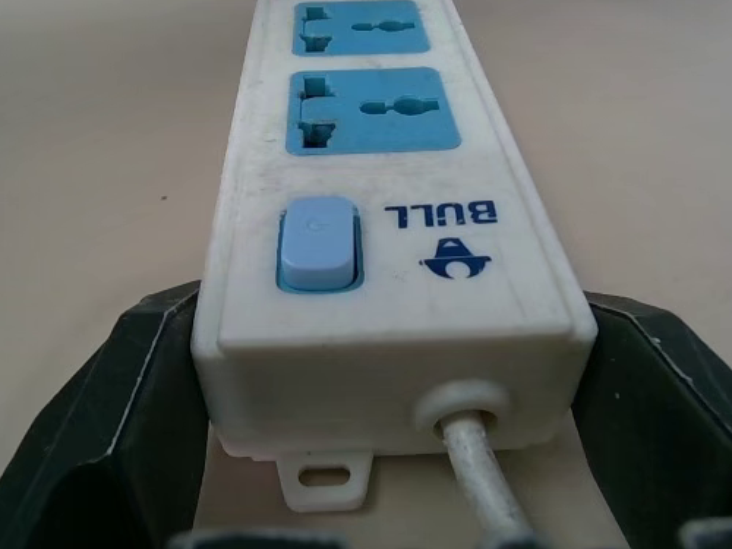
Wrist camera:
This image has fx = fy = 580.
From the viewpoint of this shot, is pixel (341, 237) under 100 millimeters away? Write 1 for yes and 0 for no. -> 1
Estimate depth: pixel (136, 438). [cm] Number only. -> 6.1
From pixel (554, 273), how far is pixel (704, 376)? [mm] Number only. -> 24
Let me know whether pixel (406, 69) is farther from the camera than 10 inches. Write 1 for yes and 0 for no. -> 0
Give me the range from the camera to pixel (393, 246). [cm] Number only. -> 8.8
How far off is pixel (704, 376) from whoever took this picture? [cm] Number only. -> 6.8
